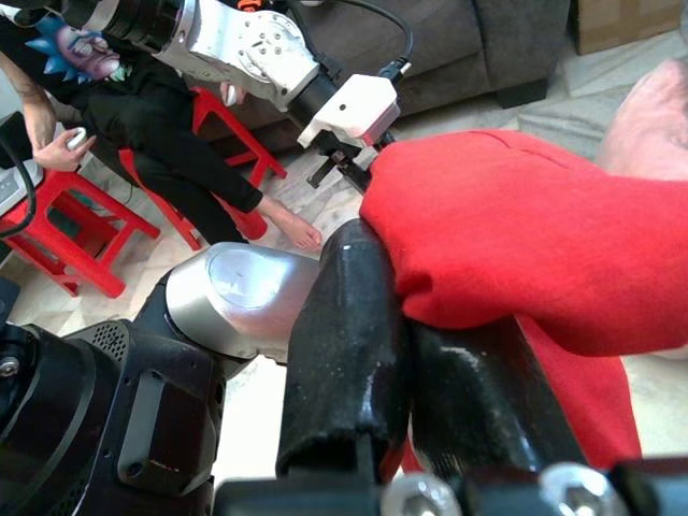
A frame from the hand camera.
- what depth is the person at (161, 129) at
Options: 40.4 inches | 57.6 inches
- 40.4 inches
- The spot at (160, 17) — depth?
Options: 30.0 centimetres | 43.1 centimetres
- 30.0 centimetres
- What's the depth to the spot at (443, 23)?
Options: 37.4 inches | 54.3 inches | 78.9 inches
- 37.4 inches
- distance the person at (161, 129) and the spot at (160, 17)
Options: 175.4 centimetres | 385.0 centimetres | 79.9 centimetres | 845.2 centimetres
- 79.9 centimetres
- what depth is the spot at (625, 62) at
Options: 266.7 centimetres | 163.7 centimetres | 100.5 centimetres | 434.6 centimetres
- 100.5 centimetres
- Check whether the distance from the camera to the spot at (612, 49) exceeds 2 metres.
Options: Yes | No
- No
